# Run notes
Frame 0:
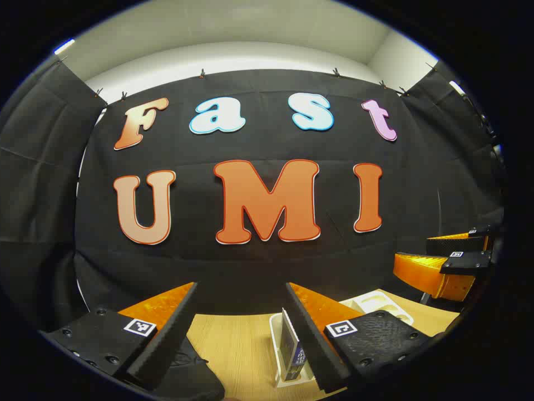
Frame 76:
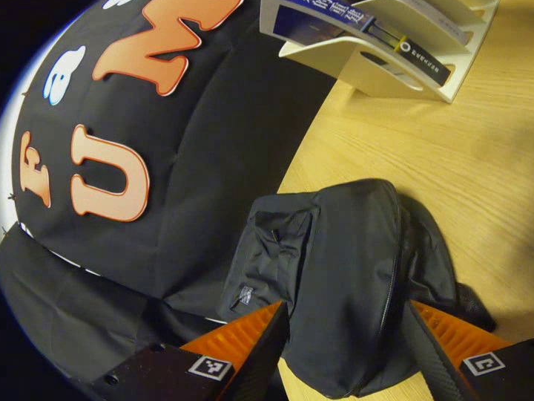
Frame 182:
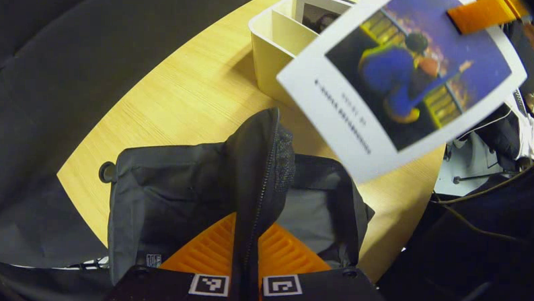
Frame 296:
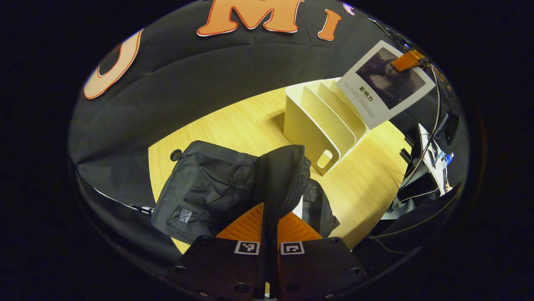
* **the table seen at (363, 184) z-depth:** 377 millimeters
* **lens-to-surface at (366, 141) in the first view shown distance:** 623 millimeters
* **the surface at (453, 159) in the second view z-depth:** 177 millimeters
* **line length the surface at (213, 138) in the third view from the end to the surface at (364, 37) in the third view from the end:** 523 millimeters
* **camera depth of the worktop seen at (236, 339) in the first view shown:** 441 millimeters
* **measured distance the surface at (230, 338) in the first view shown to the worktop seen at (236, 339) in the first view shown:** 24 millimeters
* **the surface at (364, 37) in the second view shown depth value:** 178 millimeters
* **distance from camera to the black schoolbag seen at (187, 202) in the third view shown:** 325 millimeters
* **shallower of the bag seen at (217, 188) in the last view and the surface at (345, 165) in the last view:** the bag seen at (217, 188) in the last view
